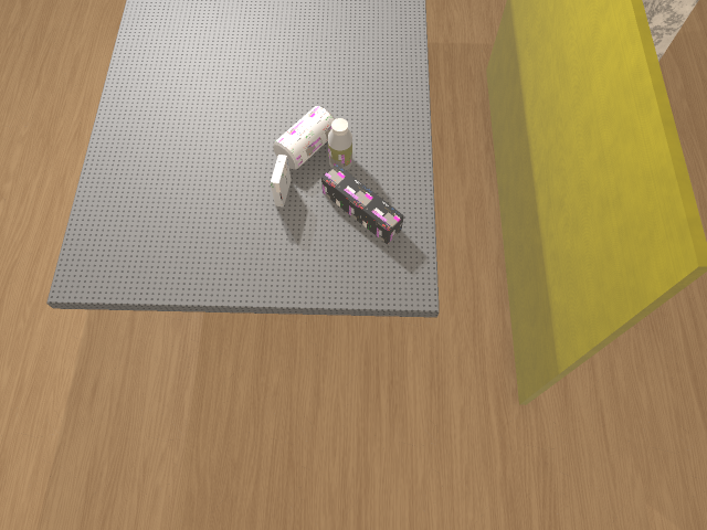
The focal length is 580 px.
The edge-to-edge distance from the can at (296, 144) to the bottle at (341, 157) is 0.7 inches.
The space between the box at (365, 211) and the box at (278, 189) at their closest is 2.6 inches.
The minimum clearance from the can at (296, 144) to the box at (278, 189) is 0.6 inches.
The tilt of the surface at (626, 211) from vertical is 0°.
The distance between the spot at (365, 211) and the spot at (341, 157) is 5.1 inches.
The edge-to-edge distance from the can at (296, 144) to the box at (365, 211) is 2.4 inches.
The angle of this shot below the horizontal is 65°.
